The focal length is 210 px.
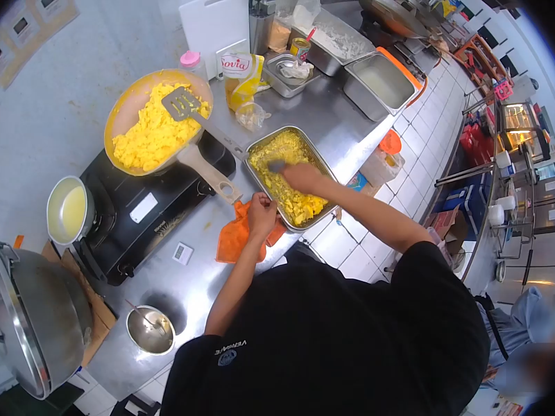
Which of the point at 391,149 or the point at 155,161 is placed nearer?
the point at 155,161

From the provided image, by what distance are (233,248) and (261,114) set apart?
445 millimetres

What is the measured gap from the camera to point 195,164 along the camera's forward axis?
0.414 m

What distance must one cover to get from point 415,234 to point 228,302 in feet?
1.314

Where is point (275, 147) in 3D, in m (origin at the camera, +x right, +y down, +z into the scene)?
(-0.005, -0.195, 0.670)

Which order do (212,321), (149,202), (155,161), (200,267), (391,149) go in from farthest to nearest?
(391,149), (200,267), (149,202), (155,161), (212,321)

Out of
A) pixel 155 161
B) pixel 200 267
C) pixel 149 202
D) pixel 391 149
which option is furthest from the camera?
pixel 391 149

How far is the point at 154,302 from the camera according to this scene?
1.861ft

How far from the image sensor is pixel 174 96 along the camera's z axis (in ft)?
1.510

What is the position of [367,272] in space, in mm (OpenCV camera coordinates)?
(739, 518, 1558)

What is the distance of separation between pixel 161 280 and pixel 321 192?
1.788ft

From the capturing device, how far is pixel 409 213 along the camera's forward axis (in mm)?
1733

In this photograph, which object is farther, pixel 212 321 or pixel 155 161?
pixel 155 161

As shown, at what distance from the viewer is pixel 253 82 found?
0.541m

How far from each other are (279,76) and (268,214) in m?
0.499

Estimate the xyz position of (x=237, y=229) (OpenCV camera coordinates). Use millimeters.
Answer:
(-121, 65, 629)

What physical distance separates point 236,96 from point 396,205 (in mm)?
1670

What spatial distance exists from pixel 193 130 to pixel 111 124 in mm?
250

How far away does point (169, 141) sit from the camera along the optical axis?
0.459 metres

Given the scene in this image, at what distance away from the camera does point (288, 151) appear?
68.7 centimetres

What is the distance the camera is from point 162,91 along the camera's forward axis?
458 millimetres

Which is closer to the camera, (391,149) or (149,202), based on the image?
(149,202)

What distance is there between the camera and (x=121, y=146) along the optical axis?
0.436 meters
